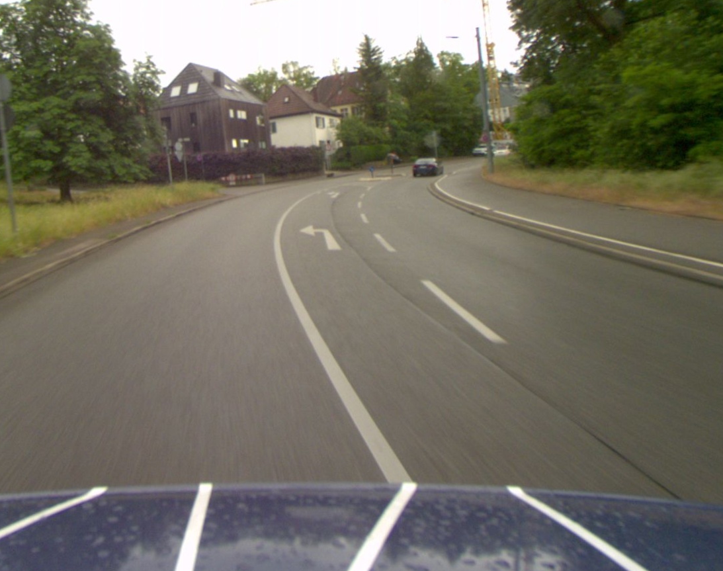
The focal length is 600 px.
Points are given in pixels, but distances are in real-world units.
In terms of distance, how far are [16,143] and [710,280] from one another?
91.8ft

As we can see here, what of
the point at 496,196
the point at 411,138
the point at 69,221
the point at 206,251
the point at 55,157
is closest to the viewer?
the point at 206,251

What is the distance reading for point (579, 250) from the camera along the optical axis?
12520 mm

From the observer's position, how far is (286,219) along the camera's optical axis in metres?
19.2

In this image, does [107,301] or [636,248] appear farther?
[636,248]

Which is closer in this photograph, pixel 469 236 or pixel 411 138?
pixel 469 236

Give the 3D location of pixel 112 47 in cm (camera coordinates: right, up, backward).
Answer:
(-1309, 1242, -2854)

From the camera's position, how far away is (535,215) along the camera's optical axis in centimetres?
1786

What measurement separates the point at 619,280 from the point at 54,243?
35.5 feet

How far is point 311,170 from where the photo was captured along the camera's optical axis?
56.2m

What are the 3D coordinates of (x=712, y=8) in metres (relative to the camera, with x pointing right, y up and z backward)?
(13.17, 10.95, -26.25)

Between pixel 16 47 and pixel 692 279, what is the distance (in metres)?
35.6

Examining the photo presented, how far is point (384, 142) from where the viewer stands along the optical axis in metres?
72.6

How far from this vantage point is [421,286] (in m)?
8.98

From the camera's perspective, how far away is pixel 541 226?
15501mm

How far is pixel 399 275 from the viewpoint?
31.9ft

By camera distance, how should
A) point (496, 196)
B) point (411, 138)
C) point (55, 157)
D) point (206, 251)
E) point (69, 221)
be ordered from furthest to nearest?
point (411, 138), point (55, 157), point (496, 196), point (69, 221), point (206, 251)

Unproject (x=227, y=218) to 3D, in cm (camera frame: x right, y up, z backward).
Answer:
(-451, 215, -1964)

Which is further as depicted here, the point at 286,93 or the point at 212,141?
the point at 286,93

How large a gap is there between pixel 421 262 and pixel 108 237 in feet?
25.7

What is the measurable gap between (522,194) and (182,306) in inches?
753

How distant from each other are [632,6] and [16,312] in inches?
1660

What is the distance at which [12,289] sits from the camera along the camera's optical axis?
7.80 m
